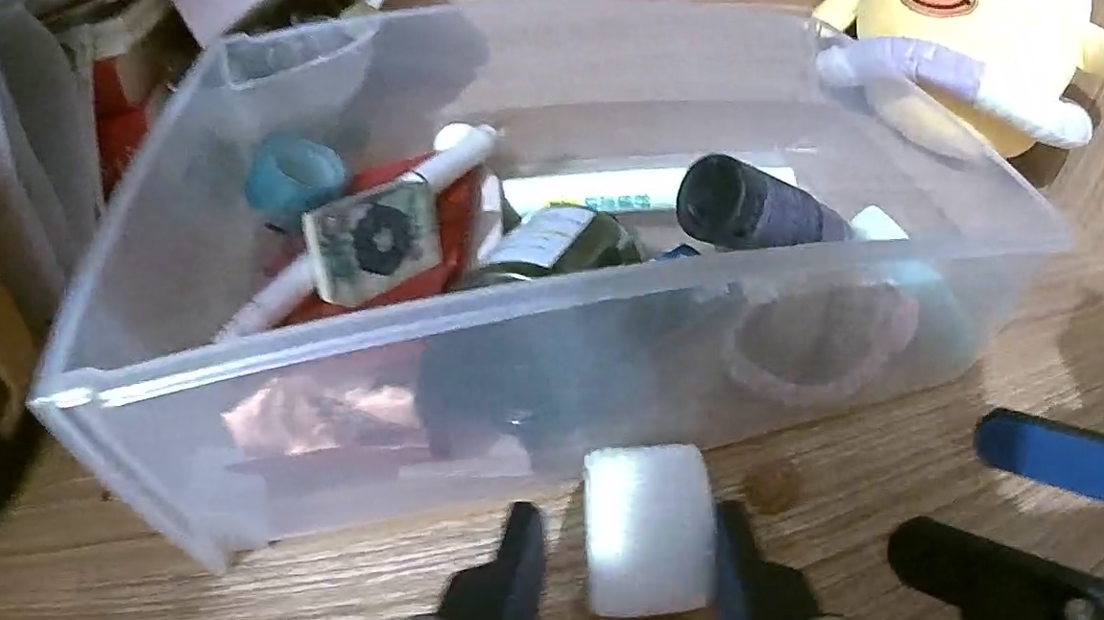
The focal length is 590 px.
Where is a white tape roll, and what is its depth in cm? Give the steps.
Pixel: (647, 497)
Edges: (647, 447), (653, 614)
Apparent size = sqrt((653 - 647)^2 + (614 - 447)^2) = 167 px
True size ≈ 3.4 cm
Depth = focal length * true size / apparent size = 590 * 3.4 / 167 = 12.0 cm
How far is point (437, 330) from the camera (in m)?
0.09
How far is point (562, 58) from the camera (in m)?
0.21
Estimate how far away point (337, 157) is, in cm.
20.8
